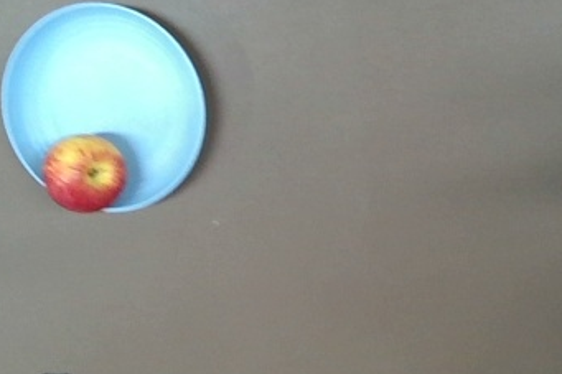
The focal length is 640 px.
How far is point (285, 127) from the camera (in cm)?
61.8
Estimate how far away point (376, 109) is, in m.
0.61
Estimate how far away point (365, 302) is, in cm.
64.9
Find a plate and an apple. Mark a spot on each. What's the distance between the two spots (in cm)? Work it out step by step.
Plate: pixel (111, 78), depth ≈ 61.6 cm
Apple: pixel (83, 173), depth ≈ 58.6 cm
Offset across the image ≈ 9.4 cm
Depth offset = 61.6 - 58.6 = 3.0 cm
Total distance = √(offset across the image² + depth offset²) = √(9.4² + 3.0²) = 9.9 cm
